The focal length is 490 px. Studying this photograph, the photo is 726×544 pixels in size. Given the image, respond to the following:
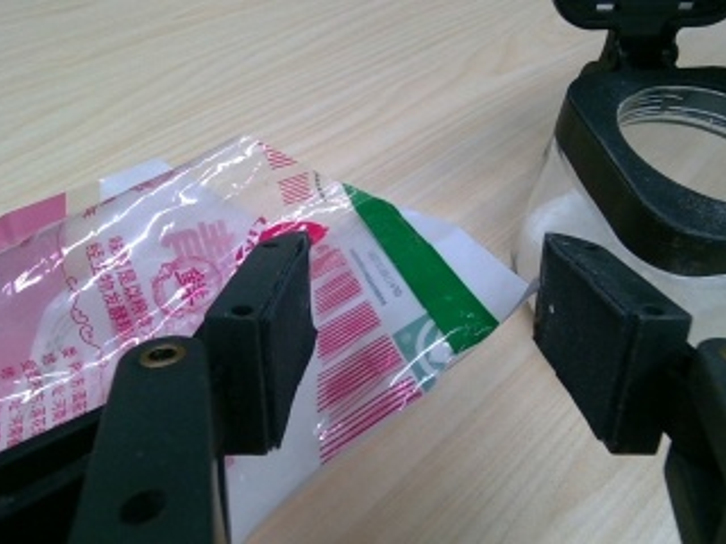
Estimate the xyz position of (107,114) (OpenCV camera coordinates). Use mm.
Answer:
(-137, -85, 271)

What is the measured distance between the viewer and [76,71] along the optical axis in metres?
0.297

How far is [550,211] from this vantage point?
0.166m

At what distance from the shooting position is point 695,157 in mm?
153

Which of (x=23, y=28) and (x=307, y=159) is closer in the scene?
(x=307, y=159)

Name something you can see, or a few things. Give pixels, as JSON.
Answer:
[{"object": "clear wall", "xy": [559, 227]}]

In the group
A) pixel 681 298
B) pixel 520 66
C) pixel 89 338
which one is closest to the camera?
pixel 681 298

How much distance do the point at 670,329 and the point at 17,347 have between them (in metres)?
0.190

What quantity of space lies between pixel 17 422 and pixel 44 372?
0.057 feet

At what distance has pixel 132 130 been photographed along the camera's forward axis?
0.860 feet

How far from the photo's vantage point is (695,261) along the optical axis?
11.2 centimetres

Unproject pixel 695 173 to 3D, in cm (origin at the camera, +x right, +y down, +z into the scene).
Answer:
(10.7, -3.2, 15.0)

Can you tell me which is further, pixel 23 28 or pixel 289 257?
pixel 23 28

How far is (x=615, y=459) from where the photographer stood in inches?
6.13

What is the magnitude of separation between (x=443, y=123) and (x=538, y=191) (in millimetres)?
111

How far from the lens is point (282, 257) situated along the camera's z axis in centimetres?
9.6

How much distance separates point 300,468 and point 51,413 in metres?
0.079

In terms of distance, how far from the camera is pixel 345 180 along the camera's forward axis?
240 millimetres
